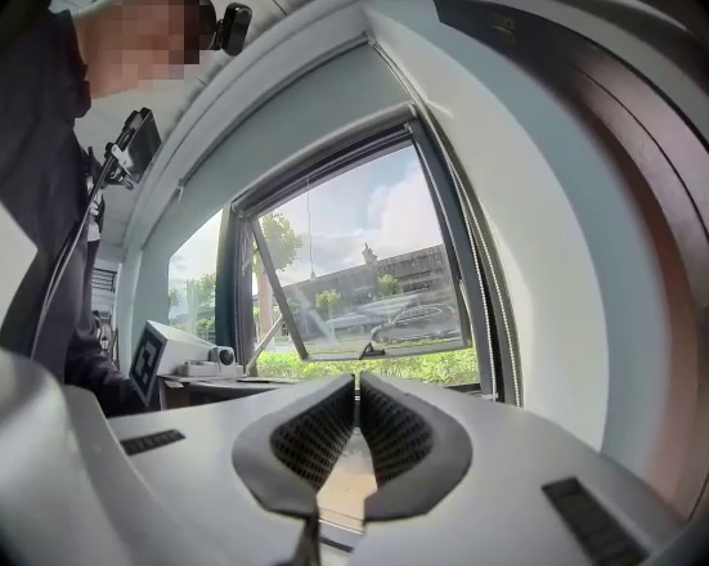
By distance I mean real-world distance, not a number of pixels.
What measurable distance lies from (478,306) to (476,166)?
0.271m

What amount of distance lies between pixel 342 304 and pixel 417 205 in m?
0.484

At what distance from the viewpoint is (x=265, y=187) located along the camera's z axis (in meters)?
0.694

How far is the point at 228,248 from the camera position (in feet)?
2.452

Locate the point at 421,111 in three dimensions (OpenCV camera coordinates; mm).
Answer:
(192, -493, 431)

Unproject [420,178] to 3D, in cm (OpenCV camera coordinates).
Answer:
(23.1, -37.0, 61.5)

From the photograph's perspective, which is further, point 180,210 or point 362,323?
point 180,210

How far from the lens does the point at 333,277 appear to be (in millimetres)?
820

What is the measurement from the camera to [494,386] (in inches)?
12.32

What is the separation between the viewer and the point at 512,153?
0.529ft

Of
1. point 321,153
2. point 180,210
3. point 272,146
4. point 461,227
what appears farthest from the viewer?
point 180,210

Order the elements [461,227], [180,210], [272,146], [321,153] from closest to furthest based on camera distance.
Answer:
[461,227] < [321,153] < [272,146] < [180,210]

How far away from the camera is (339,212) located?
2.424ft

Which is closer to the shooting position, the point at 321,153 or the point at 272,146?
the point at 321,153

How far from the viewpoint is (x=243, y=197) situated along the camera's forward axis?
74.0 cm

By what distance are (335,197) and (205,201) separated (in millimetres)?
847

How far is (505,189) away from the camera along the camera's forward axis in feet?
0.710

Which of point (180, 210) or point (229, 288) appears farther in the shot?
point (180, 210)

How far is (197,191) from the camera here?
1037 mm

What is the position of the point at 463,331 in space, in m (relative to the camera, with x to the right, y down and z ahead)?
(0.394, 0.175, 0.637)

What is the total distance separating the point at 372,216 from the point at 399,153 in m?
0.254

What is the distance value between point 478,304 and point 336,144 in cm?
62.0

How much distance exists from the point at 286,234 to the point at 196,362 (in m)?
0.778
